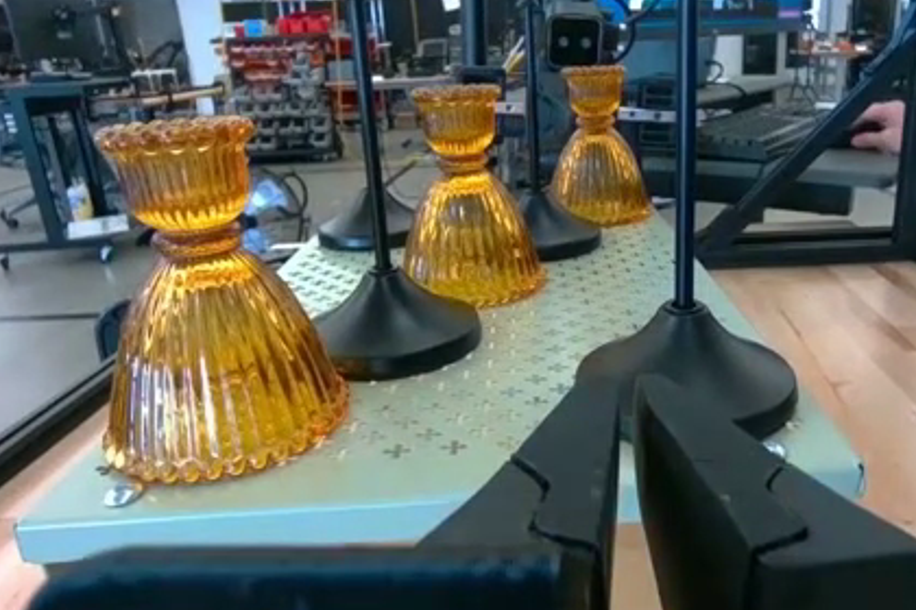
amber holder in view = Yes
